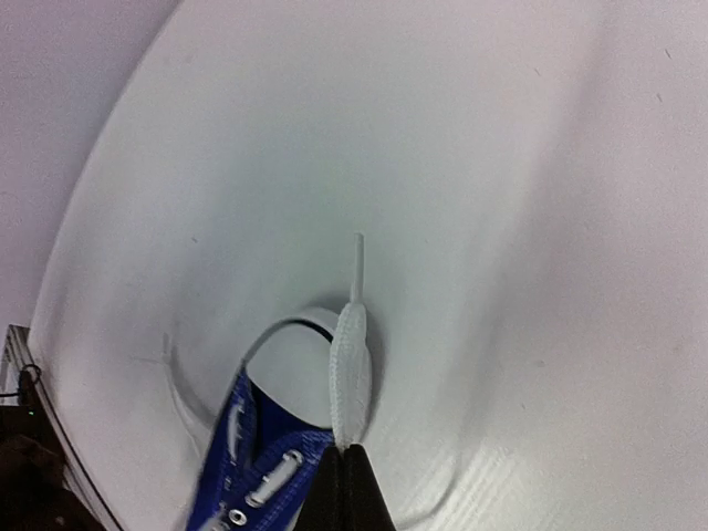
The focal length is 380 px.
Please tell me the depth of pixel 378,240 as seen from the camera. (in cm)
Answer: Maybe 23.6 centimeters.
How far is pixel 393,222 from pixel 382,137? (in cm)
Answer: It's about 6.3 centimeters.
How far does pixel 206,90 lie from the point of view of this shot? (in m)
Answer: It's 0.360 meters away.
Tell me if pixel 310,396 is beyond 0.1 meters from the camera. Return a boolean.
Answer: true
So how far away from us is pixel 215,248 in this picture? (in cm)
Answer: Depth: 29.9 centimeters.
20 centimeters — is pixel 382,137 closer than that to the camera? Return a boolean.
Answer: false
